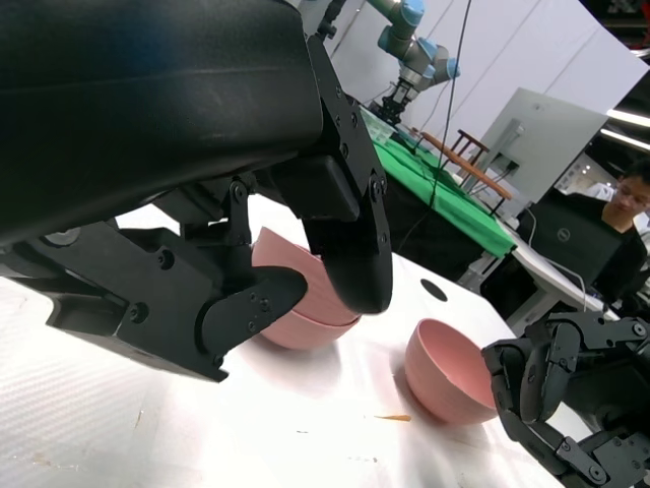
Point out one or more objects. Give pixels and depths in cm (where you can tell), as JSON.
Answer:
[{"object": "lone bowl", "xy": [447, 372]}, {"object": "small orange scrap", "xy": [393, 417], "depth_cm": 36.4}, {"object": "person", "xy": [626, 209]}]

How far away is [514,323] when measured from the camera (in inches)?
76.76

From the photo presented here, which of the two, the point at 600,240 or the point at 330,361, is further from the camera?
the point at 600,240

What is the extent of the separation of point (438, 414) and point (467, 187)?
1343mm

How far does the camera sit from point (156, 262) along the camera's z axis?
0.09 metres

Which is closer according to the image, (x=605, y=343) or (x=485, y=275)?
(x=605, y=343)

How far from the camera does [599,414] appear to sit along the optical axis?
24.0cm

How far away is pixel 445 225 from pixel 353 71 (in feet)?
3.76

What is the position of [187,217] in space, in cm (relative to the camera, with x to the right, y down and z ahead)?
(-4.9, -0.9, 13.8)

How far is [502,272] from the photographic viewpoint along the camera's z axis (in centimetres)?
197.5

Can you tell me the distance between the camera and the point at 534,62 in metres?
2.13

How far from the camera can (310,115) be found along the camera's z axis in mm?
89

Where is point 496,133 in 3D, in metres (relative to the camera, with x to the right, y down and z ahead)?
(0.830, -0.553, 2.009)

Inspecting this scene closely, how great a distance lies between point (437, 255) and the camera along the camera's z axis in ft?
4.11

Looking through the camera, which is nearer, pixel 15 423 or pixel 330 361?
pixel 15 423

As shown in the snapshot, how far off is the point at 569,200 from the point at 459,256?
1.07 m

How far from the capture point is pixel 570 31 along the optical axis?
82.30 inches

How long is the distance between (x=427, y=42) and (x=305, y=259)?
4.135ft
